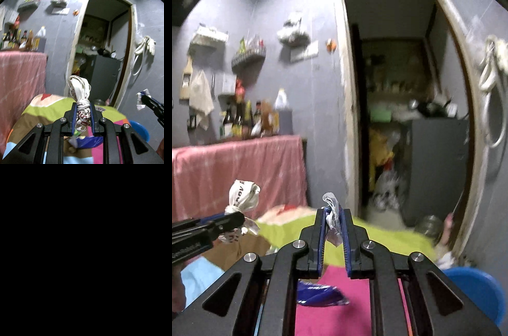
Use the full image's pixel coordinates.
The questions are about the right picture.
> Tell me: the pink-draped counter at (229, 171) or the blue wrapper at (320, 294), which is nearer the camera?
blue wrapper
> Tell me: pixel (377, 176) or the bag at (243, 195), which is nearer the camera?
bag at (243, 195)
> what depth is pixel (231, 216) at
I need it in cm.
14.6
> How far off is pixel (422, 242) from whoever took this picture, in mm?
303
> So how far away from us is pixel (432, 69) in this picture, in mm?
1432
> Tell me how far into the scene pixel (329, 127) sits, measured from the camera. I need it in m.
0.779
